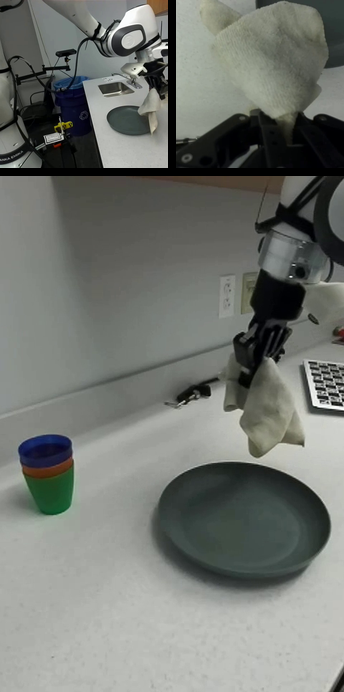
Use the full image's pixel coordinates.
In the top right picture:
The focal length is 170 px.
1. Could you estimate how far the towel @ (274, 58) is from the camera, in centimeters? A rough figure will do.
The towel @ (274, 58) sits about 13 centimeters away.
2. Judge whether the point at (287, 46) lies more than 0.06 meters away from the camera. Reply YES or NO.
YES
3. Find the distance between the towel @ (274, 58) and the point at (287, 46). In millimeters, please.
About 17 millimeters, straight-line.
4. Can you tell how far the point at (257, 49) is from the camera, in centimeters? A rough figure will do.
Roughly 13 centimeters.
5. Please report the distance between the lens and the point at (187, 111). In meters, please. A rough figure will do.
Roughly 0.40 meters.
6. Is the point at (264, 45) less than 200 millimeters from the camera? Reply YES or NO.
YES
